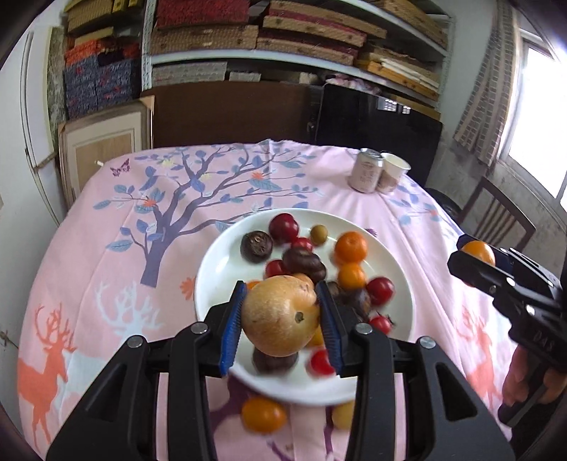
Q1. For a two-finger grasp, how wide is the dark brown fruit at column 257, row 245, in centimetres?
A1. 4.0 centimeters, roughly.

